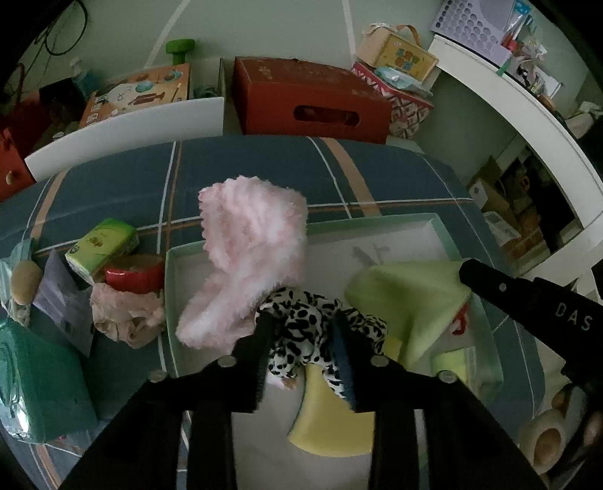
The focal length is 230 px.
(1) What's the camera depth reading for the spot at pixel (394,258), in inches? Format: JSON
Solution: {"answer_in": 9.1}
(2) What's the camera depth reading for the spot at pixel (247,449), in inches? Format: JSON
Solution: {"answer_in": 4.8}
(3) What's the camera depth reading for the spot at pixel (252,265), in inches? Format: JSON
Solution: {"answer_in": 4.9}
(4) What's the camera depth reading for the spot at pixel (271,142), in inches? Format: JSON
Solution: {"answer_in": 11.5}
(5) What's the camera depth reading for the spot at pixel (430,245), in inches? Format: JSON
Solution: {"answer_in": 10.0}
